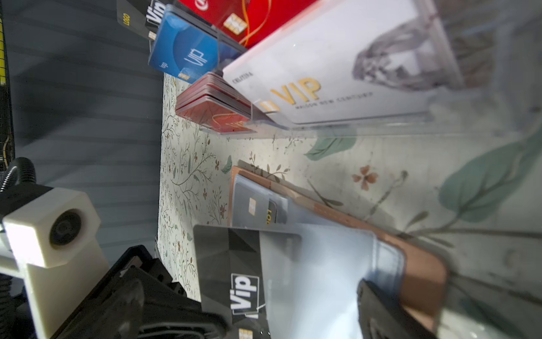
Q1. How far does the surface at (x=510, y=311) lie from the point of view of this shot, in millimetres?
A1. 70 mm

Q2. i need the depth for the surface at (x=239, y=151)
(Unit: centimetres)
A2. 20.4 cm

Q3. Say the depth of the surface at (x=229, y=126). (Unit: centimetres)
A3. 17.2 cm

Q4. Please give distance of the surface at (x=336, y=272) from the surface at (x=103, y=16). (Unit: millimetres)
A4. 696 mm

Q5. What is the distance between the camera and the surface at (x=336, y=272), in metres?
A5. 0.104 m

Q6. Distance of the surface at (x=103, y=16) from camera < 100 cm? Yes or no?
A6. Yes

